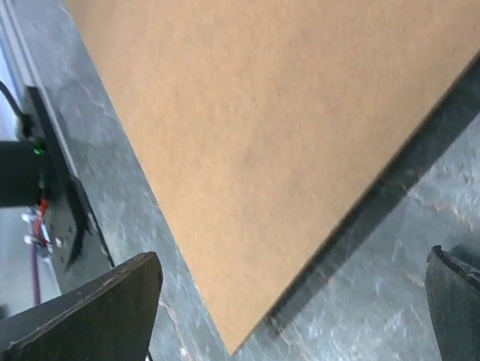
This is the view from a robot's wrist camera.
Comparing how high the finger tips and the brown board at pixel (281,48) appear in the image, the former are lower.
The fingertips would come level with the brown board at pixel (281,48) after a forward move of 8.3 centimeters.
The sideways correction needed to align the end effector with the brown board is 0.5 centimeters to the left.
